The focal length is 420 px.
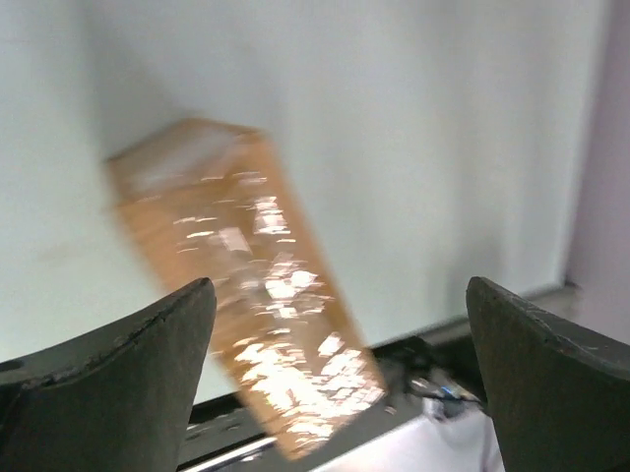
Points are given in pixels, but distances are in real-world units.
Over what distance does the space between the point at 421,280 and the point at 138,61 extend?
38.6 centimetres

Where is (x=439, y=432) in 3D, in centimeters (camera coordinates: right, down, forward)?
(18.9, 29.8, 62.5)

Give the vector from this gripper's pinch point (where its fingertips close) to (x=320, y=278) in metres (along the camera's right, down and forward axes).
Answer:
(-0.006, 0.006, 0.087)

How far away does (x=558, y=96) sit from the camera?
0.583 metres

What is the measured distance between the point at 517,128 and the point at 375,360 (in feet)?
1.189

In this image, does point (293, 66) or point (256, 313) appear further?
point (293, 66)

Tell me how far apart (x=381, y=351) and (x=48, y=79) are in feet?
1.410

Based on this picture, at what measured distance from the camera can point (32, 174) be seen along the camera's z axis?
1.010 feet

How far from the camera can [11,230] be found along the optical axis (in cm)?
31.0

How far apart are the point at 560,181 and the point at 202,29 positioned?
56.4cm

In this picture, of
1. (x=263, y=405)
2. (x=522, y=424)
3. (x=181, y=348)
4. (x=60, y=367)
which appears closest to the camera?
(x=60, y=367)

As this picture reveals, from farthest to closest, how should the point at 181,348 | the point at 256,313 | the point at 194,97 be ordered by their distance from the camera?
the point at 194,97, the point at 256,313, the point at 181,348

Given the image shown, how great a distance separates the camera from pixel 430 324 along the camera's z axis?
56.0 centimetres

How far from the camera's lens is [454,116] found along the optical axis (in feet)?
1.611

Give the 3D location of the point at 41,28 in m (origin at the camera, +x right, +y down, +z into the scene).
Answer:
(-0.179, -0.137, 0.291)

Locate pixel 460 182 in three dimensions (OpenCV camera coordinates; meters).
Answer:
(0.184, -0.068, 0.523)

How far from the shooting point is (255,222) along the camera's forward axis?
208 mm

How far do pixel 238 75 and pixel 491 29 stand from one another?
32.4 cm

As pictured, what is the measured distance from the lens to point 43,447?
0.069 metres

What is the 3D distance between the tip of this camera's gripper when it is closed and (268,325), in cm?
8.8

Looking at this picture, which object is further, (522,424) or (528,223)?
(528,223)

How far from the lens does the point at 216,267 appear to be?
204 mm

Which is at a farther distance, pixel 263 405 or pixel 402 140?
pixel 402 140

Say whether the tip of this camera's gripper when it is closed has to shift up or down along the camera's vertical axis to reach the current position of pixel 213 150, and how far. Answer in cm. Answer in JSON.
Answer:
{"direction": "up", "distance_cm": 5.8}

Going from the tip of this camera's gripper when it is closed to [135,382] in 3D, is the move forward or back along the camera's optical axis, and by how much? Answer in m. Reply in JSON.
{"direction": "back", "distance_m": 0.052}

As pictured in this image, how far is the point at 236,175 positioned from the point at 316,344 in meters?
0.109

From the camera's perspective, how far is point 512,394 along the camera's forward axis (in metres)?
0.107
